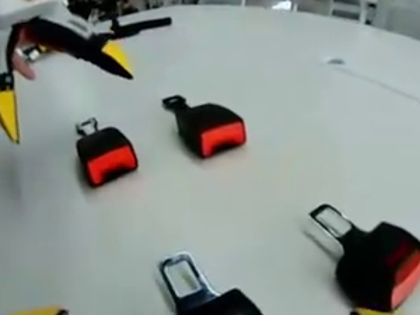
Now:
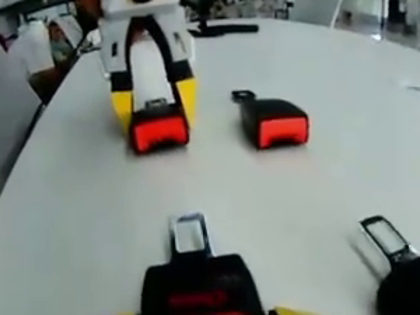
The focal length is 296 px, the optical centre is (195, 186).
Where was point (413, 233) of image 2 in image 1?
[357, 208]
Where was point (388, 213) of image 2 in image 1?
[332, 198]
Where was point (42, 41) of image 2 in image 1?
out of view
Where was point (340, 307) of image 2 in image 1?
[306, 289]
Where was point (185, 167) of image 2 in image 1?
[140, 191]
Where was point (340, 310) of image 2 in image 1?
[308, 291]
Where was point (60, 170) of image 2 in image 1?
[21, 215]
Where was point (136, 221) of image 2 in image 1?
[112, 254]
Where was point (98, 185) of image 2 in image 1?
[64, 225]
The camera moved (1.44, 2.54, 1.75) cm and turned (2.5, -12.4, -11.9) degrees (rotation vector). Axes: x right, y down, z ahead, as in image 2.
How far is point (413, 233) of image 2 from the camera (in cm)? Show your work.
In image 1: (357, 208)
Lens distortion: too large to triangulate
Estimated depth: about 15.4 cm
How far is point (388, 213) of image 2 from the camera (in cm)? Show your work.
In image 1: (332, 198)
Lens distortion: too large to triangulate
Estimated depth: about 17.2 cm
